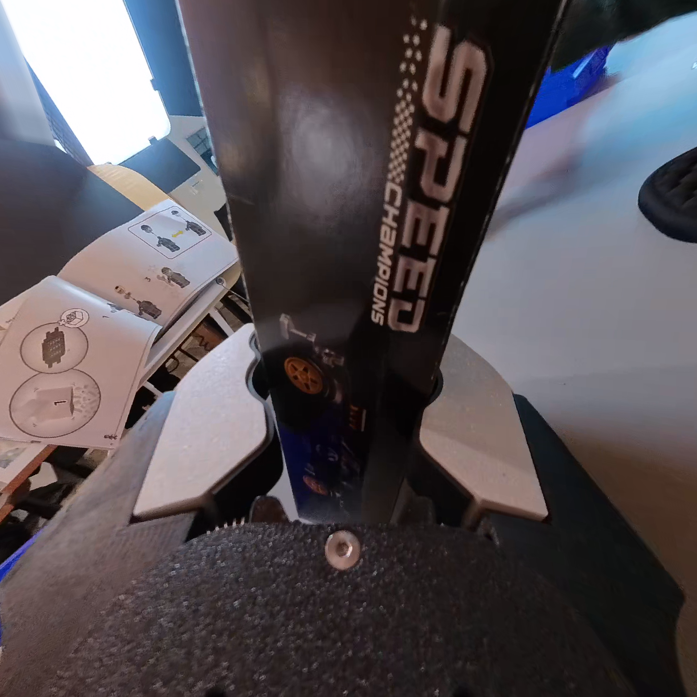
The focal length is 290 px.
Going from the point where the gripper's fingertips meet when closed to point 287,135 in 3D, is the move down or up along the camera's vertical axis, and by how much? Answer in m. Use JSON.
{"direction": "up", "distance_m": 0.029}

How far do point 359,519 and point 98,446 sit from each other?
306 mm

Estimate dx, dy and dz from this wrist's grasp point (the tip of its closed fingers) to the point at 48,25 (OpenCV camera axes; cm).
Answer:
(-37.6, -39.5, 22.3)

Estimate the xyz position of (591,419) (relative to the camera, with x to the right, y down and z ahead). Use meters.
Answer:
(0.156, 0.046, 0.188)

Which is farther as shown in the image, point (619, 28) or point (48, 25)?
point (48, 25)

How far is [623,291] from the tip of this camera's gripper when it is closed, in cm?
23.8

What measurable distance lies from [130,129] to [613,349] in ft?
2.44

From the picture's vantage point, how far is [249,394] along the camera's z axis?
86mm

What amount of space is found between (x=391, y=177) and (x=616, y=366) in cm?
23.3

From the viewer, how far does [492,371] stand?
98mm

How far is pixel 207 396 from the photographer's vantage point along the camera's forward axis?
85mm

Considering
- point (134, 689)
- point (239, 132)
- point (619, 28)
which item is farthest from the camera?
point (619, 28)

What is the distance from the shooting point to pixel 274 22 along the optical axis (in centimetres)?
4.5

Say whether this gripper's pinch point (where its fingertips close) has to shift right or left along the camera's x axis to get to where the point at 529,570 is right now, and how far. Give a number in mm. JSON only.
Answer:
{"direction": "right", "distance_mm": 30}

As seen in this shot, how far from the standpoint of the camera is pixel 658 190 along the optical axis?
253 millimetres

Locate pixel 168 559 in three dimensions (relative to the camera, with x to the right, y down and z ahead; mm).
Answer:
(-29, 34, 48)

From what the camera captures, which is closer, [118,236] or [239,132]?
[239,132]

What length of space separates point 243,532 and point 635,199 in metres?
0.42

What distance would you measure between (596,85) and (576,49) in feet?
1.05

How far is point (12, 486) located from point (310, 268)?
1.72 metres

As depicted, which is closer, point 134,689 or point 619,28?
point 134,689

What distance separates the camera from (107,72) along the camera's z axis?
443 mm

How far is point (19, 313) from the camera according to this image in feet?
0.99

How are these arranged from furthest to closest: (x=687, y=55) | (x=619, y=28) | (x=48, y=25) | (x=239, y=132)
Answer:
(x=687, y=55) → (x=48, y=25) → (x=619, y=28) → (x=239, y=132)

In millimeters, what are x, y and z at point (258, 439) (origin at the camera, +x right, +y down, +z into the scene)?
(-22, 22, 72)

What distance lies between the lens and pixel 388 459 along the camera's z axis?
0.11 m

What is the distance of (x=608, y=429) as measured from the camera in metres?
0.18
